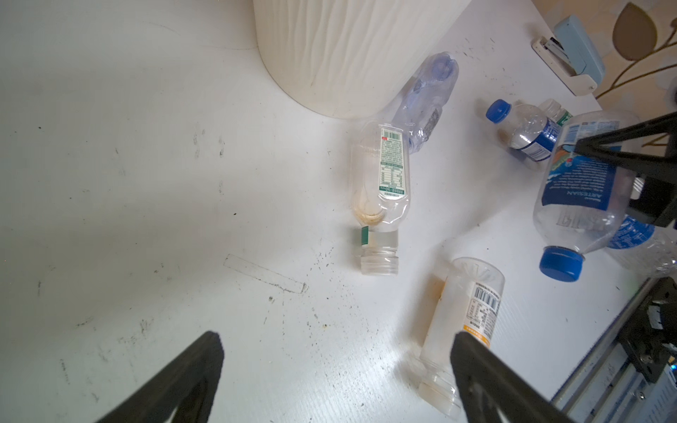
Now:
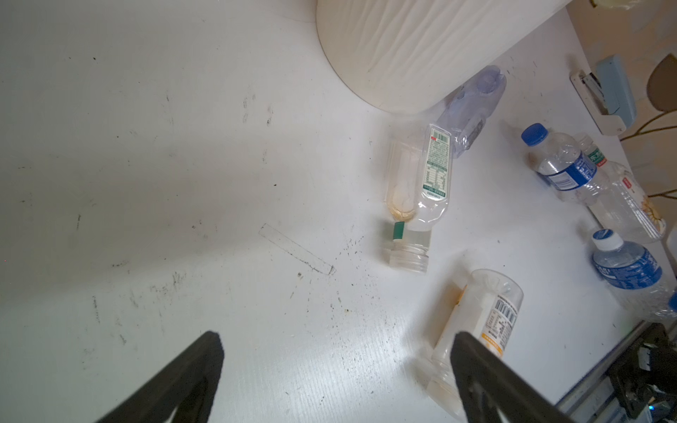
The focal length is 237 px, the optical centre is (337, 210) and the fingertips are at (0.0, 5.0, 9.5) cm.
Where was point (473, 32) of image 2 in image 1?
[394, 29]
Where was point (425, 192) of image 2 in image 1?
[382, 193]
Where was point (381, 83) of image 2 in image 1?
[326, 94]
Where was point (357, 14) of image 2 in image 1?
[285, 34]
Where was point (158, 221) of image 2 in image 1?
[119, 272]
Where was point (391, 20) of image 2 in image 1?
[315, 33]
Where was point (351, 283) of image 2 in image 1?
[326, 297]
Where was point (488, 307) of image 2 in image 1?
[469, 296]
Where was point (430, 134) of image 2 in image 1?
[380, 135]
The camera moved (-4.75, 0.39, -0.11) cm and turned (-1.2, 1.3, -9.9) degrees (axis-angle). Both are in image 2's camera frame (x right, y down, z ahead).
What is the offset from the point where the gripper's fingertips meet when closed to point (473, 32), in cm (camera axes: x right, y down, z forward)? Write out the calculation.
Same point in image 1: (394, 29)
Lens distortion: small
With the camera's turn undone = (394, 29) rotated by (1.2, -1.3, 9.9) degrees = (420, 35)
Parallax in x = 420 - 473 = -53 px
Pixels from centre = 420 - 337 = 83 px
Depth = (focal length * move right - pixels from centre * move ahead) / parallax = (237 * (-4.75) - 83 * (-0.11)) / (-53) = (-1125.75 - (-9.13)) / (-53) = -1116.62 / (-53) = 21.1 cm
Right of the camera ~ 12.1 cm
Down from the camera ~ -14.9 cm
From the fingertips = (right, down, depth) - fingertips = (12.1, -14.9, 21.1) - (0.0, 5.0, 9.5) = (12.1, -19.9, 11.6) cm
Would the fingertips close on that exact spot? no
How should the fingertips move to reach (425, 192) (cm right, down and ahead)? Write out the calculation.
Same point in image 1: (382, 193)
Lens distortion: small
With the camera's turn undone = (382, 193) rotated by (1.2, -1.3, 9.9) degrees = (379, 196)
Parallax in x = 379 - 425 = -46 px
Pixels from centre = 379 - 337 = 42 px
Depth = (focal length * move right - pixels from centre * move ahead) / parallax = (237 * (-4.75) - 42 * (-0.11)) / (-46) = (-1125.75 - (-4.62)) / (-46) = -1121.13 / (-46) = 24.4 cm
Right of the camera = (x - centre x) * depth / focal length = (425 - 337) * 24.4 / 237 = 9.1 cm
Down from the camera = (y - centre y) * depth / focal length = (192 - 210) * 24.4 / 237 = -1.9 cm
From the fingertips = (right, down, depth) - fingertips = (9.1, -1.9, 24.4) - (0.0, 5.0, 9.5) = (9.1, -6.9, 14.9) cm
Would the fingertips close on that exact spot? no
